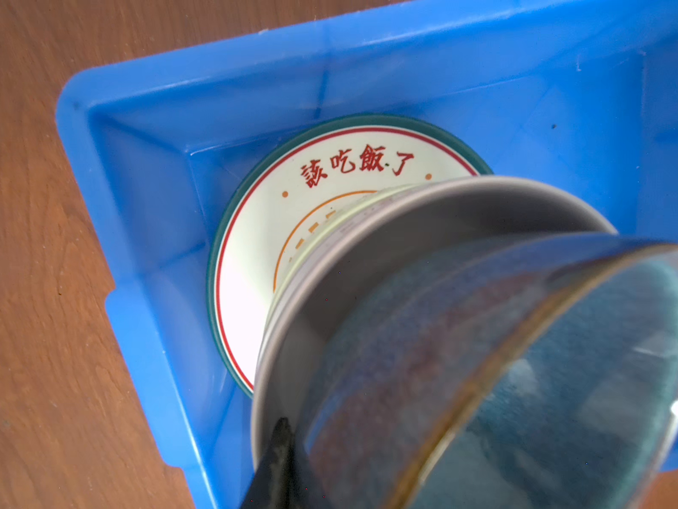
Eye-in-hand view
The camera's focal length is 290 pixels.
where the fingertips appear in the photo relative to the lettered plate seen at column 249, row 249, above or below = below
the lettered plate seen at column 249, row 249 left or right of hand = left
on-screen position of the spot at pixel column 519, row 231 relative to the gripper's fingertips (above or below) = above
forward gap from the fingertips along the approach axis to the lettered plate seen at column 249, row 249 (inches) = 4.1
